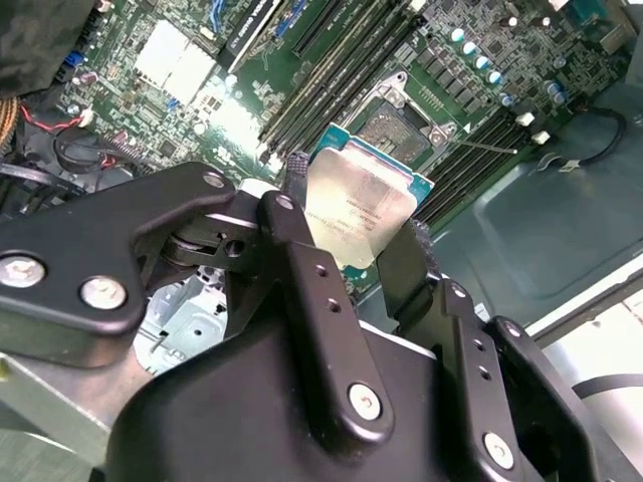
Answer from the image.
### How far does pixel <202, 258> lie from the point of view of this shot (mm)? No need to be exact.
103 millimeters

### How far away from the viewer does the cpu at pixel <357, 206> sit (mm)? No need to be exact.
146 millimeters

### What's the depth to pixel <592, 456> (mm)? No need to be exact.
79 millimeters

### Does the camera see pixel <578, 214> from a shorter distance than pixel <538, 407>? (yes/no)
No

### Is it pixel <560, 116> or pixel <279, 247> that's farther from the camera?
Pixel <560, 116>

### How far would I have to move to get from pixel <578, 214> to the cpu at pixel <357, 206> in a straight line (mm)? No need to be exact.
179 millimeters

### Tell me the distance from the camera to pixel <477, 277>. Answer in mm. No need to be exact.
284 millimeters

### I want to know how far pixel <592, 456> is from pixel <560, 116>. Answer in mm. No need to be exact.
289 millimeters

